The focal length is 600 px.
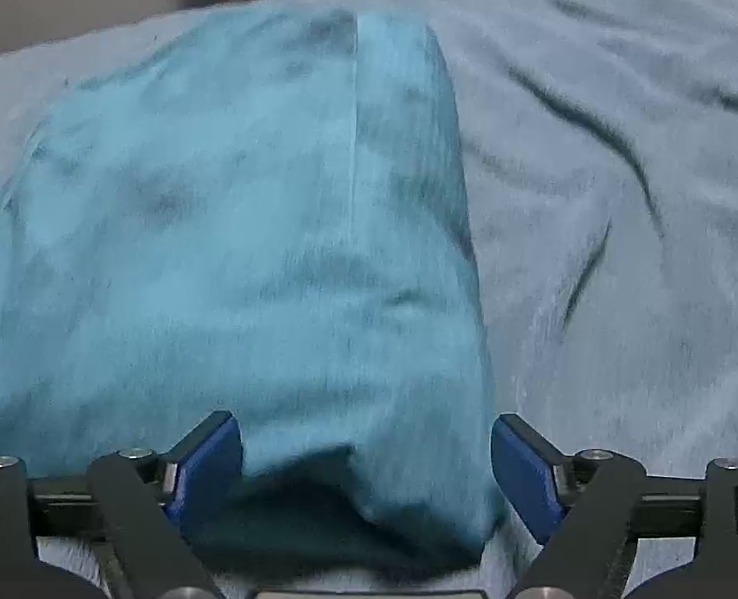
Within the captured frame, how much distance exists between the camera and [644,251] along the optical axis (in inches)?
10.97

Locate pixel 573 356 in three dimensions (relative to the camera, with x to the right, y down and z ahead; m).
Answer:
(0.078, 0.022, 0.224)

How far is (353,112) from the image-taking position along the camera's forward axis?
27.5 cm

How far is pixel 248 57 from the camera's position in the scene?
332 mm

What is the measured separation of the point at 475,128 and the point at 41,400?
1.101 feet

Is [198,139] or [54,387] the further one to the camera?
[198,139]

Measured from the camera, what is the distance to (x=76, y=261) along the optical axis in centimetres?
21.6

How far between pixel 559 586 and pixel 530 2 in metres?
0.775

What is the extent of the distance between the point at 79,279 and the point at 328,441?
121mm

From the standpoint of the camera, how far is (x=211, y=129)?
0.887ft

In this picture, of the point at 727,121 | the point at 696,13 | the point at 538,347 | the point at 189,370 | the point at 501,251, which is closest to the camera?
the point at 189,370

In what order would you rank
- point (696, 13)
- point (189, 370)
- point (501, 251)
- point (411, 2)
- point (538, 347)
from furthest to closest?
1. point (411, 2)
2. point (696, 13)
3. point (501, 251)
4. point (538, 347)
5. point (189, 370)

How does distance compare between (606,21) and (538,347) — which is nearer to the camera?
(538,347)

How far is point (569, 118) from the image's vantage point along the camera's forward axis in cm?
41.5

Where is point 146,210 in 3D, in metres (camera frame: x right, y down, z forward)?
(-0.089, -0.035, 0.233)

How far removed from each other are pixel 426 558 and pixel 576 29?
563mm

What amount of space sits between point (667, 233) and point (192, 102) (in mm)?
255

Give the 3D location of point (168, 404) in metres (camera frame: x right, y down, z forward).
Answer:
(-0.057, 0.030, 0.166)

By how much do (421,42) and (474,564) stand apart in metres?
0.313

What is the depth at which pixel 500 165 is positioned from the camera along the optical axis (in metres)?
0.358

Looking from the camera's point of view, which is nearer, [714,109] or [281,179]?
[281,179]

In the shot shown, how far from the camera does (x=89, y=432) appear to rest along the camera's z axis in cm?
16.9

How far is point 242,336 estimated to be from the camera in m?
0.176
